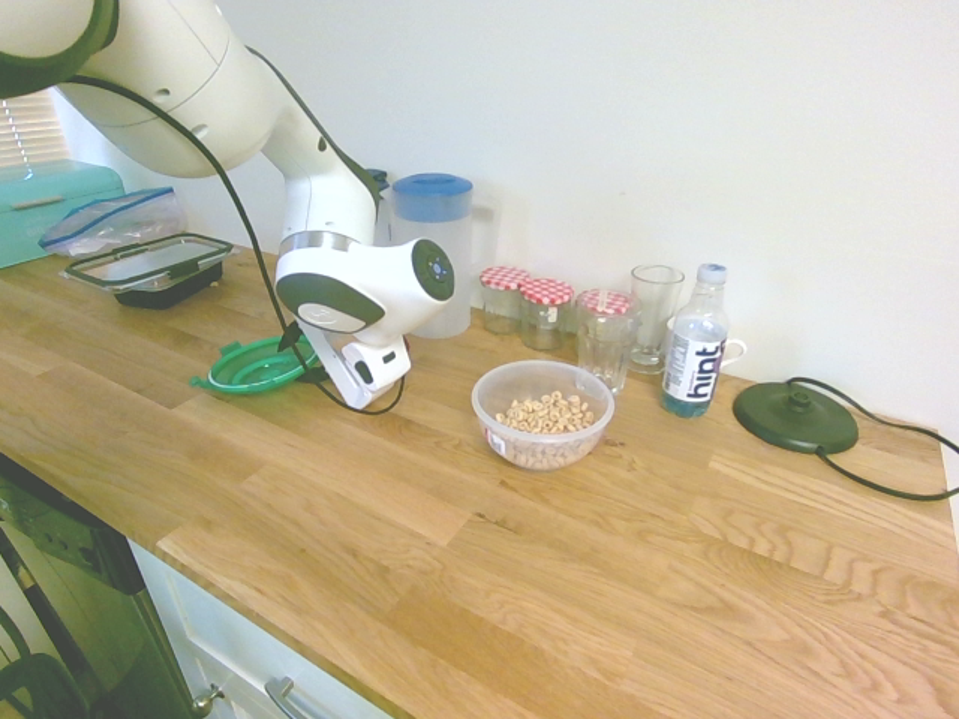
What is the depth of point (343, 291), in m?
0.568
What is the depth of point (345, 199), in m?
0.595
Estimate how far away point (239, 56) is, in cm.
37.3
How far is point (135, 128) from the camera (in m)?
0.355
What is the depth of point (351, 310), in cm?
58.1
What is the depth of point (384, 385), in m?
0.711
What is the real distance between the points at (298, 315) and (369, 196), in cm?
14.8
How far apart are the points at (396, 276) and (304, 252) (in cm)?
9.0
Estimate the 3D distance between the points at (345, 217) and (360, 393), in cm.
24.3
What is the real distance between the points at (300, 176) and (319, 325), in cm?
15.1
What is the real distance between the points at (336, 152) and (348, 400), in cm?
32.1
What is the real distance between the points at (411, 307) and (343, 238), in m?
0.095
